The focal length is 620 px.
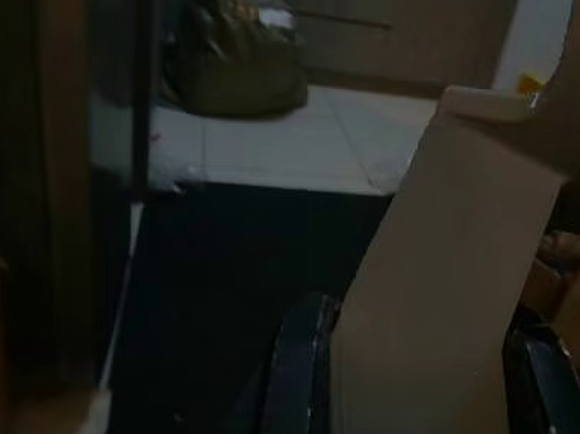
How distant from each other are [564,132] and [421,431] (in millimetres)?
48

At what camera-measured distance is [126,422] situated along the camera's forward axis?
100.1 cm

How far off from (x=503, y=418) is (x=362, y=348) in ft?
0.070

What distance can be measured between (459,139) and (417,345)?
0.116ft

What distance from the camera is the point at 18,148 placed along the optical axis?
0.855m

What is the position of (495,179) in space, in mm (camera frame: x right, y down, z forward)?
(32, -6, 94)

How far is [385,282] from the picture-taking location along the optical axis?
0.093 metres

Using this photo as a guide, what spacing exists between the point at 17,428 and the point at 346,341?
40.16 inches

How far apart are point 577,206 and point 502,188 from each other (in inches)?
0.49

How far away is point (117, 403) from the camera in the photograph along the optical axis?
1.031 meters

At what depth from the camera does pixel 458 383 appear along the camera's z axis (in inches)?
3.22

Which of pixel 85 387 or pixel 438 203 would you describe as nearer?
pixel 438 203

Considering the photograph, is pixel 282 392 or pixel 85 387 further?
pixel 85 387

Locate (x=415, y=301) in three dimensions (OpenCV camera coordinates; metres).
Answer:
(0.019, 0.012, 0.090)

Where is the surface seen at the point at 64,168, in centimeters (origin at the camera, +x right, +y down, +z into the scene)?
(-30.1, -6.6, 87.3)

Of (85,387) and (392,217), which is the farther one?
(85,387)

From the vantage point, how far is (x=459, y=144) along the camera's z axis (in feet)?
0.325

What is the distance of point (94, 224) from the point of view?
943 mm

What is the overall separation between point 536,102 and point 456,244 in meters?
0.025

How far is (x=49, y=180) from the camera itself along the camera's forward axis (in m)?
0.876

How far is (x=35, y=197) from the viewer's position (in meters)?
0.884
